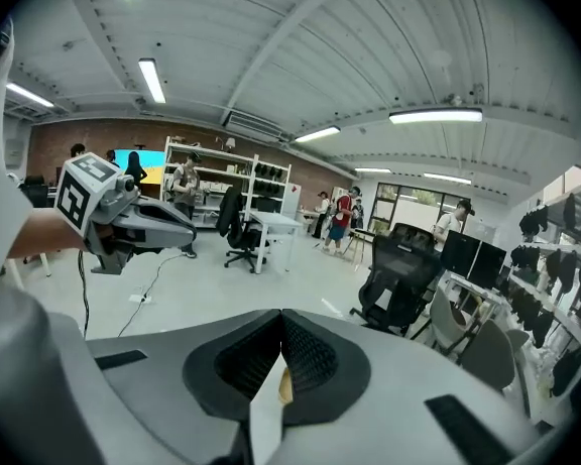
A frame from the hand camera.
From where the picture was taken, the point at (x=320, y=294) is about 204.3cm away.
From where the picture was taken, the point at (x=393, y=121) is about 169.2cm away.
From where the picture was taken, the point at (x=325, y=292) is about 211.2cm away.
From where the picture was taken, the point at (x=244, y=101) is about 251.8cm away.
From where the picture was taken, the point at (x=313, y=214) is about 540.7cm away.
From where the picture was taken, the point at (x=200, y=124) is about 314.6cm away.
